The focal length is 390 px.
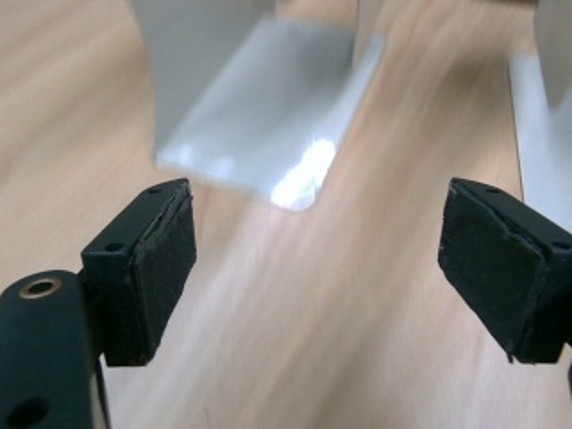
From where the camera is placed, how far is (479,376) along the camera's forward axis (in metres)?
0.135

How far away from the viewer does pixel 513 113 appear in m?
0.201

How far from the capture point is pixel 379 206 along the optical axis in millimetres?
175

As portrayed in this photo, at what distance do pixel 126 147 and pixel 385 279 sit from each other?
0.148 m

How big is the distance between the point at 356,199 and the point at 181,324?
9.3 cm

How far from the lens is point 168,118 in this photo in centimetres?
21.0

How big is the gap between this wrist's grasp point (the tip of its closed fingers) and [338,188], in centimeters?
7.3

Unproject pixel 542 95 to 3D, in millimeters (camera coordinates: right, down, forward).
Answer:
(140, -65, 207)

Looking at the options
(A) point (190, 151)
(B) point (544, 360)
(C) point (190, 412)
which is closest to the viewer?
(B) point (544, 360)

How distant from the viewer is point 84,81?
9.41 inches

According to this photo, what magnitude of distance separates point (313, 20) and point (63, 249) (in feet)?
0.672

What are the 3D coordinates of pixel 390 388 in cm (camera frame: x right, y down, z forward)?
(3.7, 6.1, 13.5)

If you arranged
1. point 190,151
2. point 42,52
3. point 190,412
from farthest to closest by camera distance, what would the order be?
1. point 42,52
2. point 190,151
3. point 190,412

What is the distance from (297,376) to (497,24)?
0.245m

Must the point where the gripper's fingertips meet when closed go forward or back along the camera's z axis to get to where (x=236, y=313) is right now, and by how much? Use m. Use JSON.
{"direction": "forward", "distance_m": 0.042}

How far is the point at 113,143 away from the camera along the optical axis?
0.208 meters

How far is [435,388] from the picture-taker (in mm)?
134

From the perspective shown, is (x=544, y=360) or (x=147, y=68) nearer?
(x=544, y=360)

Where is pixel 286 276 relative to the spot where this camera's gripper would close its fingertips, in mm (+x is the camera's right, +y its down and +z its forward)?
(-12, 23, 49)

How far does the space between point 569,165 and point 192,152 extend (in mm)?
184

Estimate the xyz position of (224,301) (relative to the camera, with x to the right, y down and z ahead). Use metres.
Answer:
(-0.025, 0.035, 0.157)

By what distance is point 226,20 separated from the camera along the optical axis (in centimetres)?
23.2

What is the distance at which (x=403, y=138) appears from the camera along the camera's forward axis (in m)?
0.197

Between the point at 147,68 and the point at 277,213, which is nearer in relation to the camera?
the point at 277,213

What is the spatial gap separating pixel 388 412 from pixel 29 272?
158 millimetres

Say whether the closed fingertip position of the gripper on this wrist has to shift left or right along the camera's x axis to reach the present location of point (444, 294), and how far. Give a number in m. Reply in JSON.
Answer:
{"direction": "right", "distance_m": 0.051}
